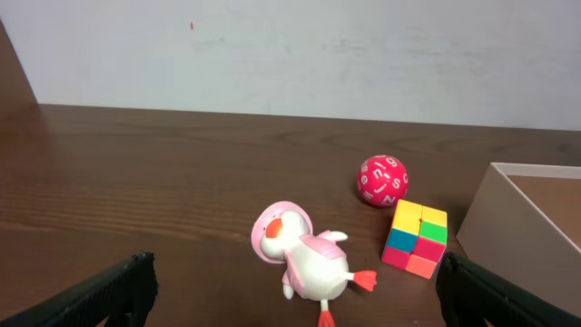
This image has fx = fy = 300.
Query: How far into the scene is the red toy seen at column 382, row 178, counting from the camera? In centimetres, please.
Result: It's roughly 34.5 cm from the lens.
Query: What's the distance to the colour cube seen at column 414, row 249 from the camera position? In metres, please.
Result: Roughly 0.278 m.
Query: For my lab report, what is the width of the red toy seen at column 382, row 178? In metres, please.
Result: Something like 0.058 m.
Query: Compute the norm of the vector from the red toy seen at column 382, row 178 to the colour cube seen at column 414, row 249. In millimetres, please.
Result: Looks like 93 mm.
